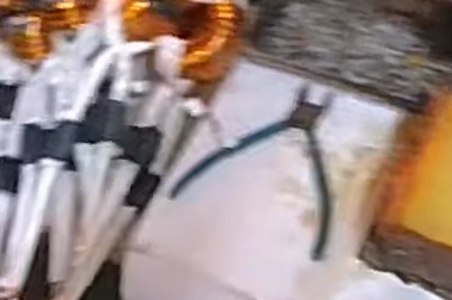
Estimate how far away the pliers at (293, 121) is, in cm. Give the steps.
Edge pixels: (321, 94), (320, 260)
True size across the line of sight ≈ 12.7 cm
Size in the image = sqrt((321 - 320)^2 + (260 - 94)^2) = 166 px
Focal length ≈ 890 px
Depth = focal length * true size / size in the image = 890 * 12.7 / 166 = 68.1 cm
